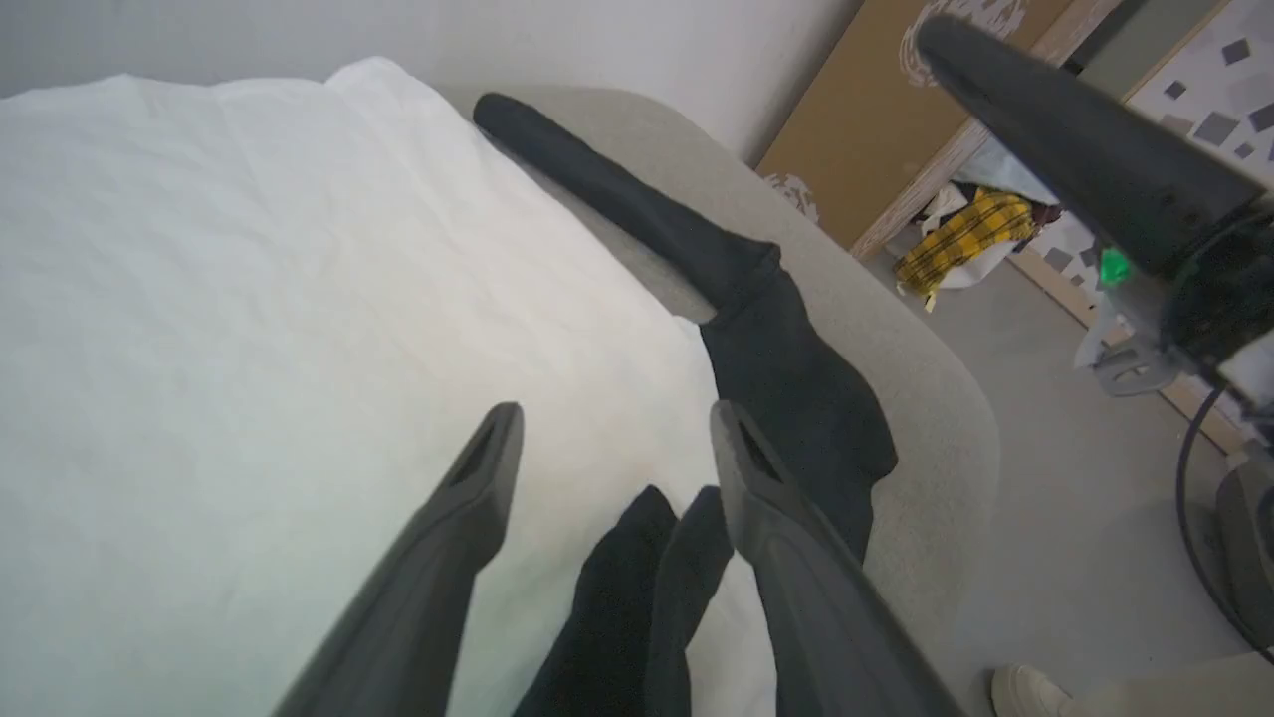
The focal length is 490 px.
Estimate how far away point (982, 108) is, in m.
0.154
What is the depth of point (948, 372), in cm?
38.5
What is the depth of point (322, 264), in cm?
20.3
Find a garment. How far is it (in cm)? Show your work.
Location: (992, 222)
Edges: (895, 275), (1026, 201)
Size in the image = √((1026 − 895)² + (275 − 201)²) = 150 px
Actual size ≈ 33.5 cm
Depth = focal length × actual size / size in the image = 490 × 33.5 / 150 = 109.4 cm
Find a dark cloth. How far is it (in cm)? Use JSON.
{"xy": [784, 374], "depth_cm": 26.6}
